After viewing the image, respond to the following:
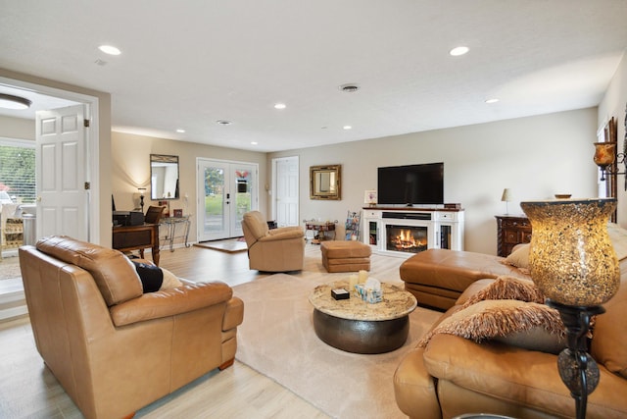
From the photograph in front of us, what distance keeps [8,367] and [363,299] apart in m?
2.54

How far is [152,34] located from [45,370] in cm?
249

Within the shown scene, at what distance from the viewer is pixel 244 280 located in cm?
428

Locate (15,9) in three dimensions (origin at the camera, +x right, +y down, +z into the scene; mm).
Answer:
(-1951, -1307, 2033)

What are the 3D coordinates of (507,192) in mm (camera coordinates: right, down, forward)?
(3000, -257, 4797)

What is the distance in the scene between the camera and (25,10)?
2.04 metres

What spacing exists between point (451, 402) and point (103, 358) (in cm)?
152

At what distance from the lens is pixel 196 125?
539 cm

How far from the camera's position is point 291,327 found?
108 inches

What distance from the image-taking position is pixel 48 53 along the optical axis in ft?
8.79

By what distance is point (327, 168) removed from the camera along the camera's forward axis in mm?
7438

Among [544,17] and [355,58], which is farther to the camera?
[355,58]

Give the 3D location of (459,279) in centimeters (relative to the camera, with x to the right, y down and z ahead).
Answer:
(133, 63, 283)

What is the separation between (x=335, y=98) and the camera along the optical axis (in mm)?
3924

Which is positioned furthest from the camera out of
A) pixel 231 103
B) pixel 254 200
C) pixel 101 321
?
pixel 254 200

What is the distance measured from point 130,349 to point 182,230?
5.93m

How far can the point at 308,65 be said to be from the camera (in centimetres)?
292

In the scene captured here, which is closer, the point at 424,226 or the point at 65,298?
the point at 65,298

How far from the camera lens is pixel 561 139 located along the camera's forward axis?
15.2 ft

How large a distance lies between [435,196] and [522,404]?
509 centimetres

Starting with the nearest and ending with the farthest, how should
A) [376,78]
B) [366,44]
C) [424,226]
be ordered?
[366,44], [376,78], [424,226]

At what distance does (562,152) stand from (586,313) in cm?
506

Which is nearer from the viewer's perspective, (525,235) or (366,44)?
(366,44)
